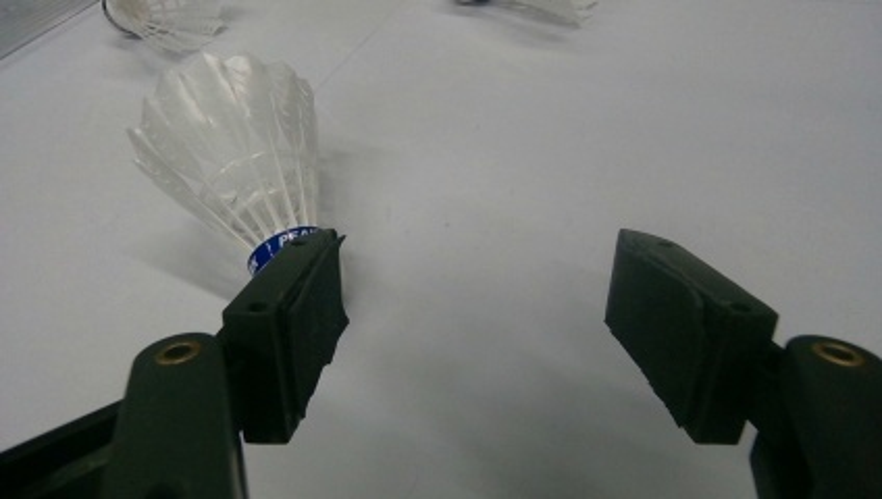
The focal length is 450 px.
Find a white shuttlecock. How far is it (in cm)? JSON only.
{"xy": [225, 146], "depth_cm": 13.4}
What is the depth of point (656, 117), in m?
0.176
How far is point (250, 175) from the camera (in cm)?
13.6
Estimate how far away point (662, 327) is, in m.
0.079
